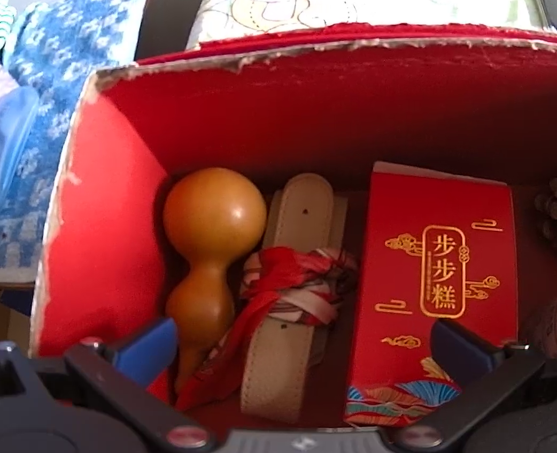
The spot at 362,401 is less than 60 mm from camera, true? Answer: no
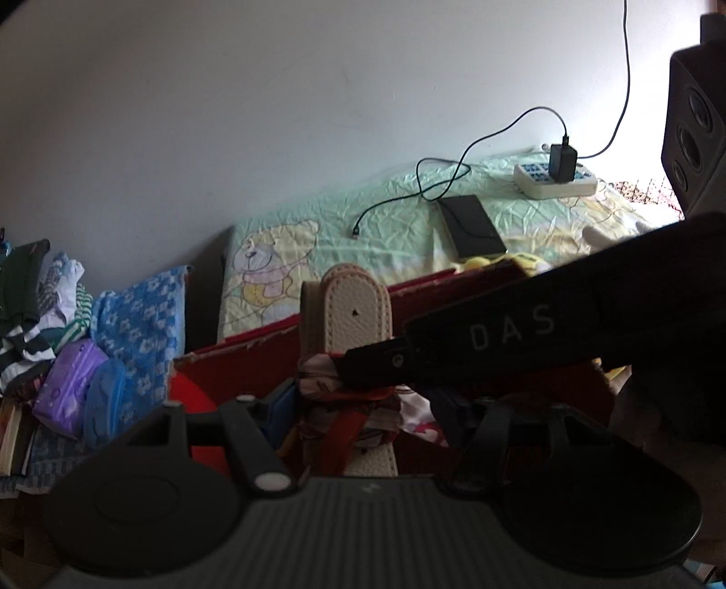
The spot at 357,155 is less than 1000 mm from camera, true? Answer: yes
